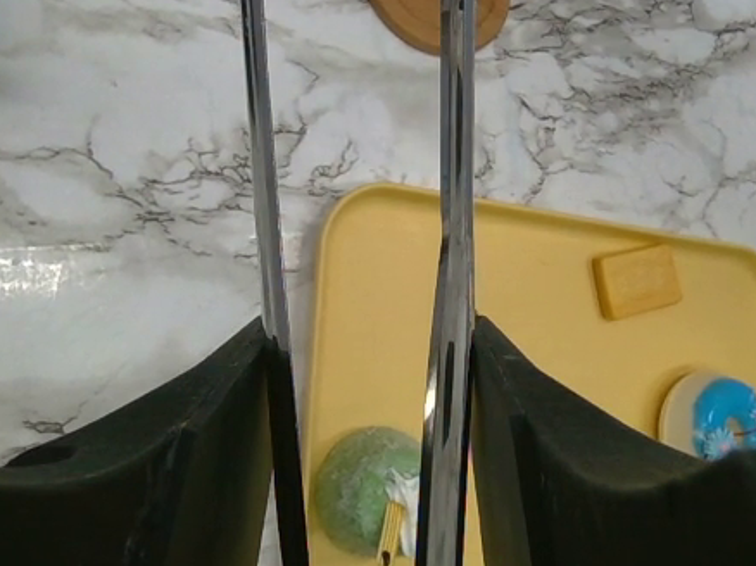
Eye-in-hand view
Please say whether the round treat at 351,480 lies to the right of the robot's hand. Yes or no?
No.
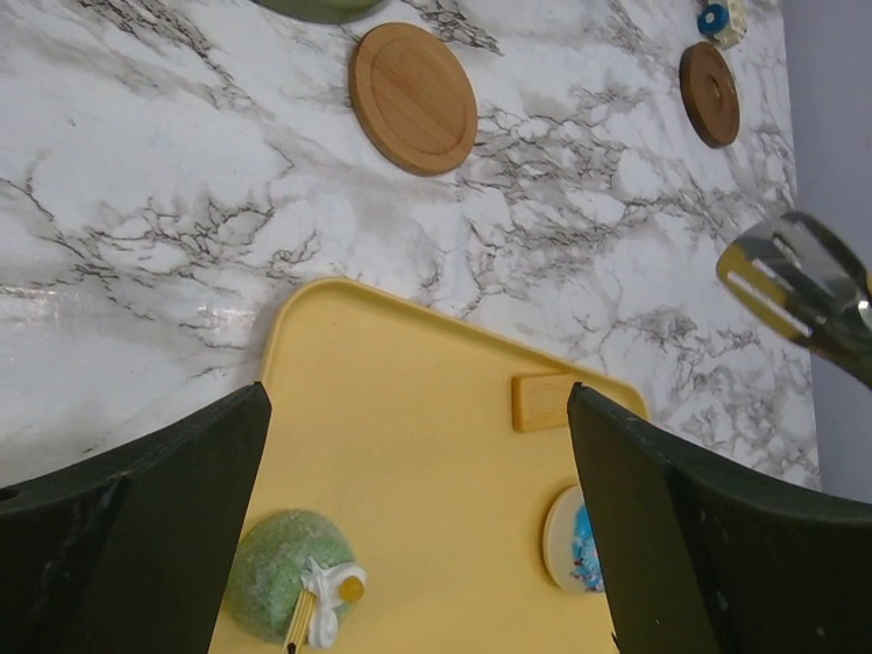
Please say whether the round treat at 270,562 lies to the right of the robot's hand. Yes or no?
No.
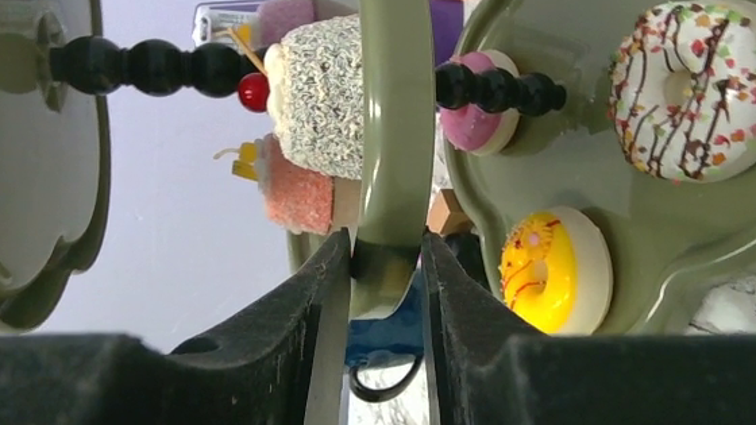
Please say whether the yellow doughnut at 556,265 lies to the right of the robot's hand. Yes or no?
Yes.
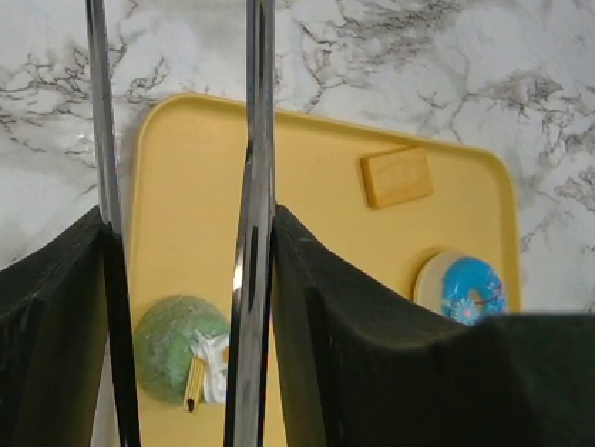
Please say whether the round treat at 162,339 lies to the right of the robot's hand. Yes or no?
No.
